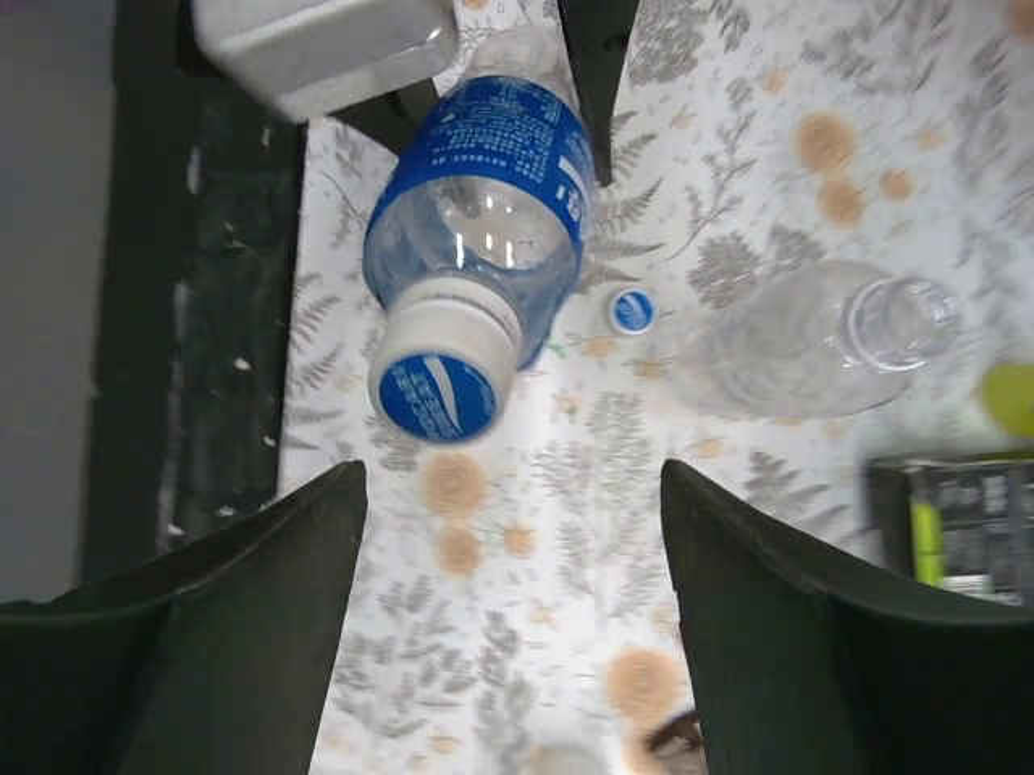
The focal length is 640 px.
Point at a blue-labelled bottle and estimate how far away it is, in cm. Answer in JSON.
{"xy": [479, 222], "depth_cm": 15.0}
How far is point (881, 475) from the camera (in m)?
0.38
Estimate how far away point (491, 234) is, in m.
0.15
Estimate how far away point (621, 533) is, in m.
0.40
